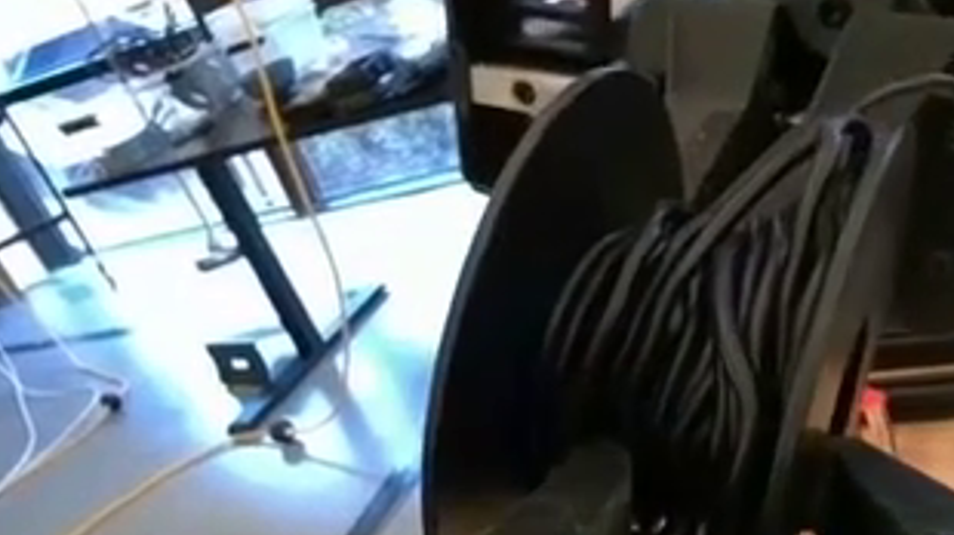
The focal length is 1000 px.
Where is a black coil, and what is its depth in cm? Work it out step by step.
Position in the image: (687, 312)
Edge pixels: (555, 309), (795, 367)
Size in pixels = sqrt((795 - 555)^2 + (367 - 309)^2) = 247 px
Physical size: about 2.8 cm
Distance = focal length * physical size / size in pixels = 1000 * 2.8 / 247 = 11.3 cm
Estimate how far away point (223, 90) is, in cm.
240.2
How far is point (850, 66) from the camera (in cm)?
17.2
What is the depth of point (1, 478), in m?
2.918
